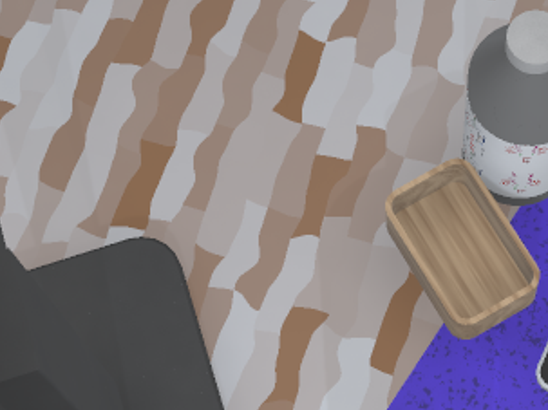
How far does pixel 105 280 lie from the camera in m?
0.989

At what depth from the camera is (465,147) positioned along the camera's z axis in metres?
0.970

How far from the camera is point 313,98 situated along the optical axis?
3.364 ft

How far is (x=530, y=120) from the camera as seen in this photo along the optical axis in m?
0.872

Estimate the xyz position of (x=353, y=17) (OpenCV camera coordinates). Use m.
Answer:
(0.050, -0.118, 1.040)

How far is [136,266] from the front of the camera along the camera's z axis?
3.249 feet

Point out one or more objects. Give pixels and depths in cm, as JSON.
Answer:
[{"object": "tray", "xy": [462, 248], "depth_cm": 98.5}, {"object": "bottle", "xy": [525, 107], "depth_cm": 86.7}]

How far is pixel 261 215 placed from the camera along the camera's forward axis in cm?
100.4

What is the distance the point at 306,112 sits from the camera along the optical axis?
3.356 ft

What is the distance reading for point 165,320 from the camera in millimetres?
978

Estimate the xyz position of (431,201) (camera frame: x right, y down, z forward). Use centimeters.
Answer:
(9.4, -0.2, 99.5)
